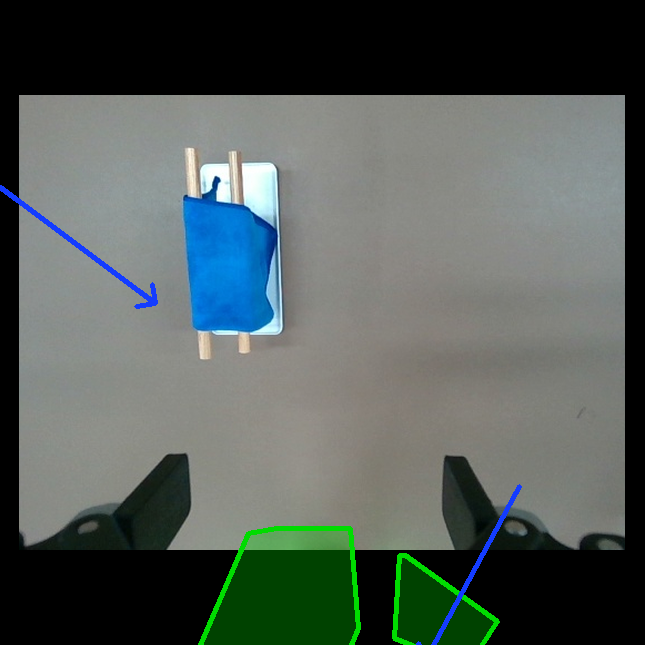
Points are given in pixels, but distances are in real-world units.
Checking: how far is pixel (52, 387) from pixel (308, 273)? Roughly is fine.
17 in
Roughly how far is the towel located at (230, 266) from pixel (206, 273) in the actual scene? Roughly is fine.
1 in
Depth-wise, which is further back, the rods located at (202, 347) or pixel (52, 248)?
Pixel (52, 248)
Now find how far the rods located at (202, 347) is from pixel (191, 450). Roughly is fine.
10 in
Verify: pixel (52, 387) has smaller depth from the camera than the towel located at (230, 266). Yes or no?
No
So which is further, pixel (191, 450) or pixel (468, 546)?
Pixel (191, 450)
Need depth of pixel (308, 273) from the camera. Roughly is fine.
25 in
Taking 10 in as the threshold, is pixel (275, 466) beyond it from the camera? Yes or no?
Yes
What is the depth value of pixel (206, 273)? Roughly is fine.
20 in
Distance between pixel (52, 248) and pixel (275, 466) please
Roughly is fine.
19 in
